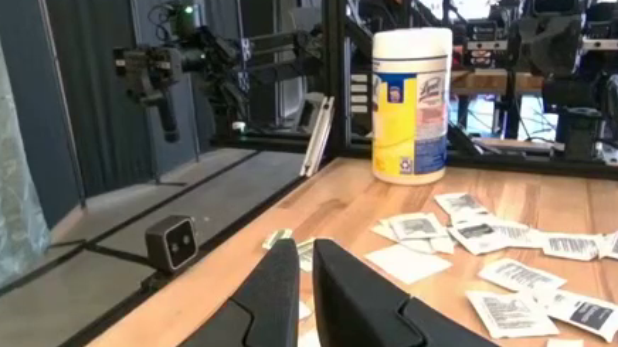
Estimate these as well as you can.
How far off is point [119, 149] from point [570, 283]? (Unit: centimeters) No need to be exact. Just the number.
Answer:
312
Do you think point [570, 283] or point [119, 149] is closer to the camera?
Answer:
point [570, 283]
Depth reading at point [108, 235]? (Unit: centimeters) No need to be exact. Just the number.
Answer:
263
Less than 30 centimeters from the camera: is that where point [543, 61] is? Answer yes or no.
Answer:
No.
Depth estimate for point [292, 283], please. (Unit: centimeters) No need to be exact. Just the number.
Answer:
8
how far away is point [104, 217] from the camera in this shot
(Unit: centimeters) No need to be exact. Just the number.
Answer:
287
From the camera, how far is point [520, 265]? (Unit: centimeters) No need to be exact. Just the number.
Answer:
46
